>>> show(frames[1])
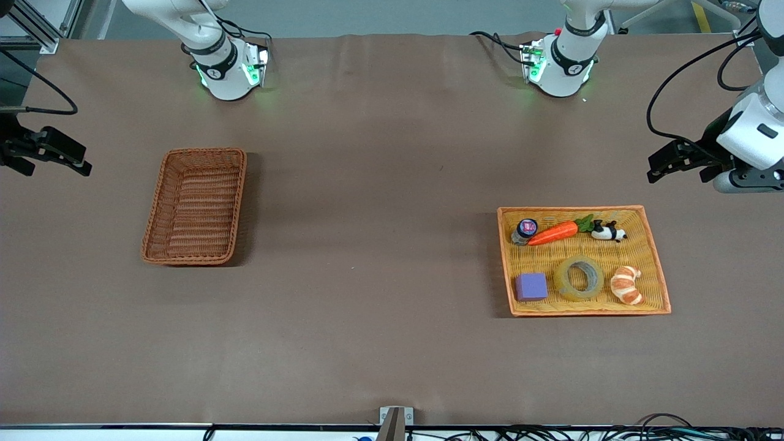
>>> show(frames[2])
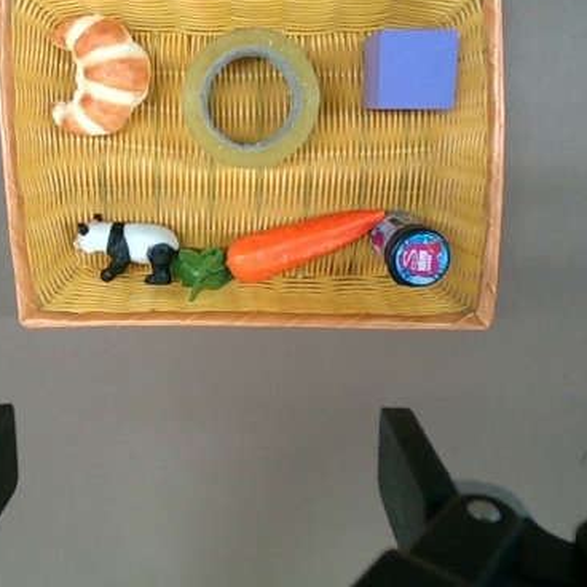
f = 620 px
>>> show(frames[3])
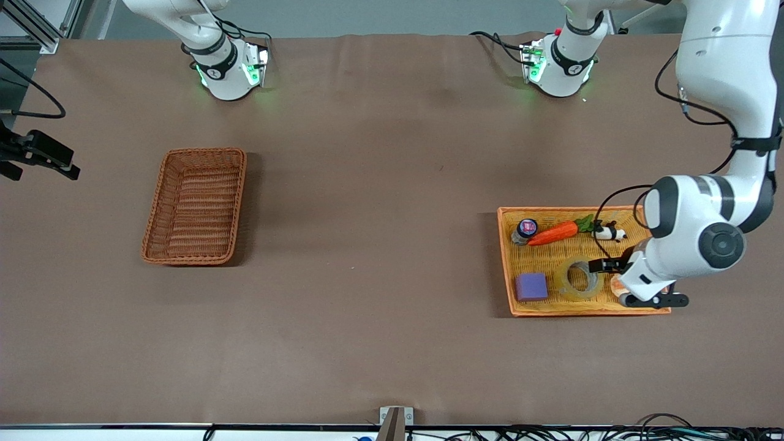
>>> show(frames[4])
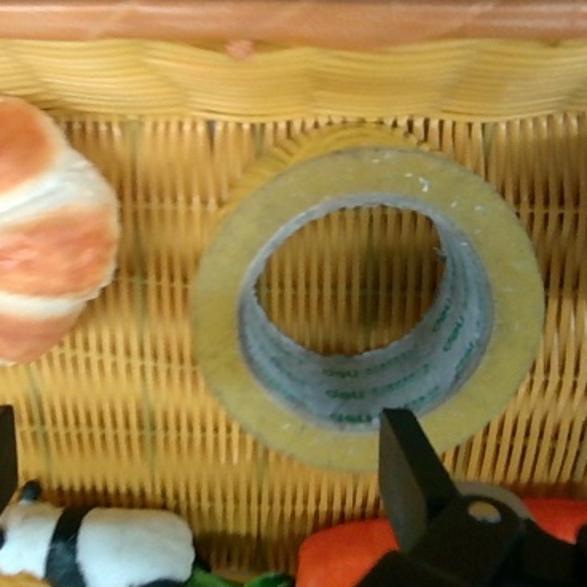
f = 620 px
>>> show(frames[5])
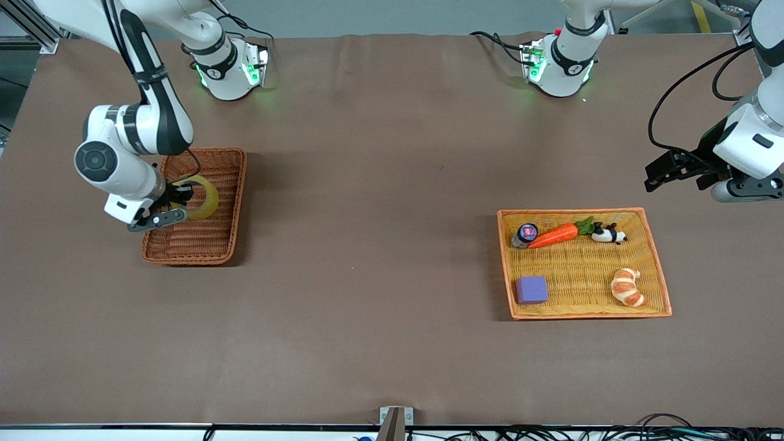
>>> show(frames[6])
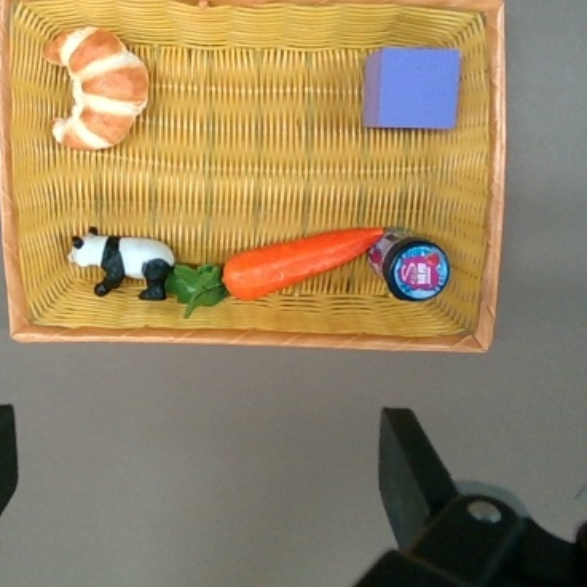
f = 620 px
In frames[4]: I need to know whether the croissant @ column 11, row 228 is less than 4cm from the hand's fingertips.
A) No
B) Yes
A
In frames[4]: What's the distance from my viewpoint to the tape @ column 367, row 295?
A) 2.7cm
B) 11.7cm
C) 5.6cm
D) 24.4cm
D
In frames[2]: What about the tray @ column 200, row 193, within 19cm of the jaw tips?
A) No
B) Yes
A
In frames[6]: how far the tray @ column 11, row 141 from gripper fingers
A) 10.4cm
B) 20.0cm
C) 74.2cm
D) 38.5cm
D
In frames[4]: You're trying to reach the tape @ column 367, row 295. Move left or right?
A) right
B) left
A
